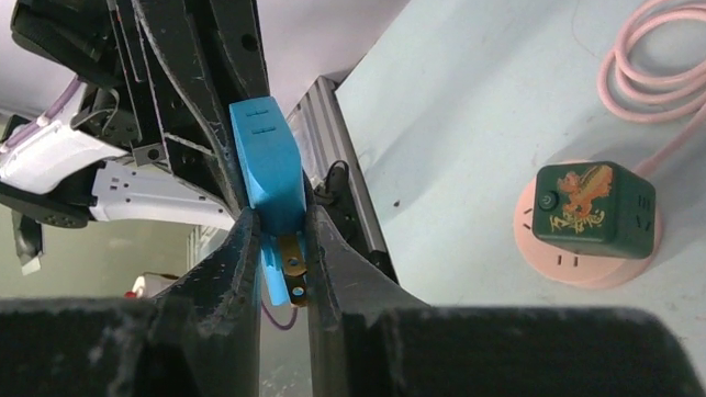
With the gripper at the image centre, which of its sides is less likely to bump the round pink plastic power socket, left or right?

left

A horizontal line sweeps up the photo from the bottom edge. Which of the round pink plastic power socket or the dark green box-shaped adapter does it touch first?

the round pink plastic power socket

